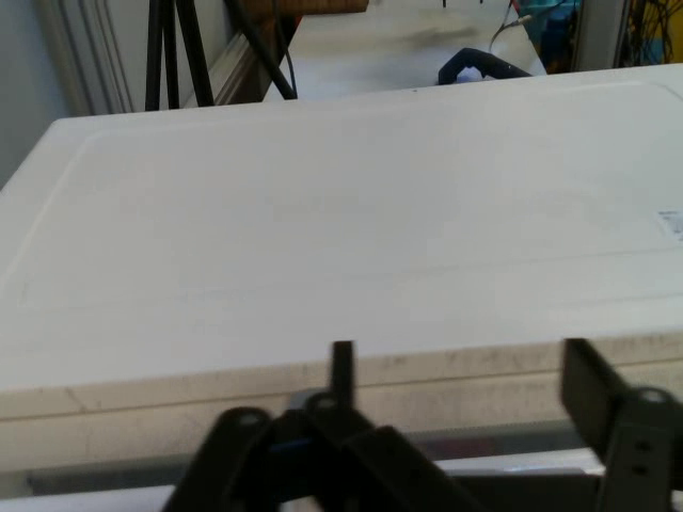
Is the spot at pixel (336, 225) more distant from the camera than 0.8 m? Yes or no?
No
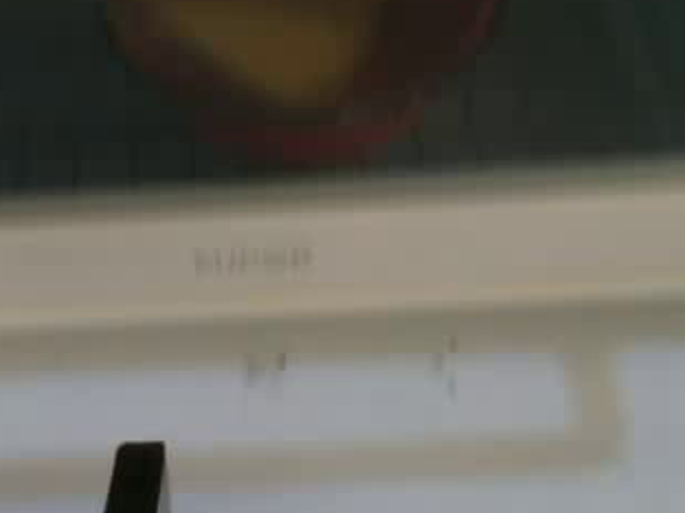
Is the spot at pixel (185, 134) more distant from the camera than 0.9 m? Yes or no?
No
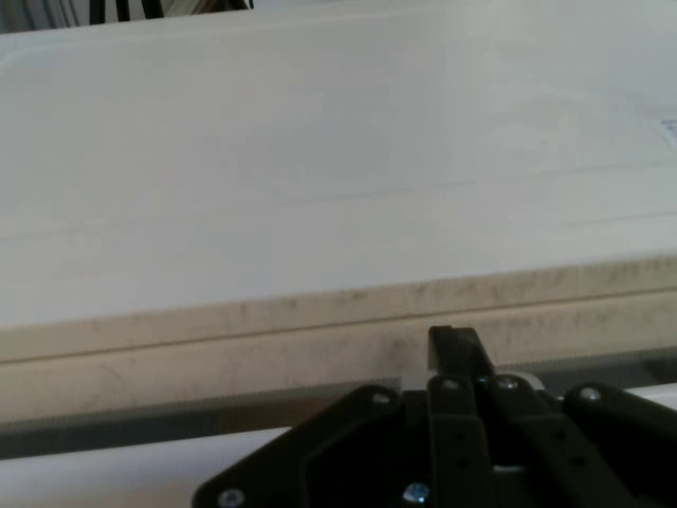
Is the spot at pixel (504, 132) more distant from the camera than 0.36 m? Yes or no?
No
